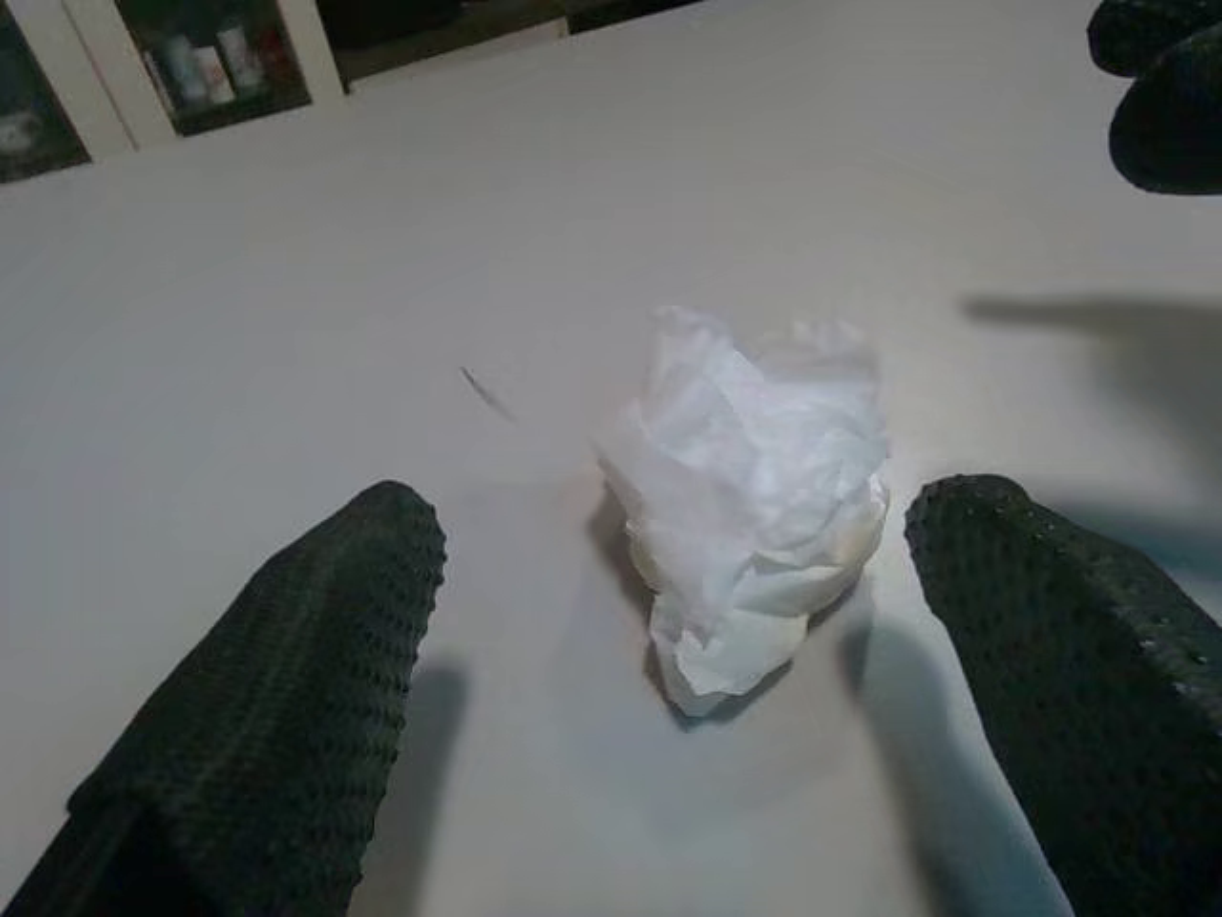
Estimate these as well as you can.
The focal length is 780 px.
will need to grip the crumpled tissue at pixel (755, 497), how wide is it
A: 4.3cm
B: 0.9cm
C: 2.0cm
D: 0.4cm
A
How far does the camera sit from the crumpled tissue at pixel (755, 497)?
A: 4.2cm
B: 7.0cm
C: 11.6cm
C
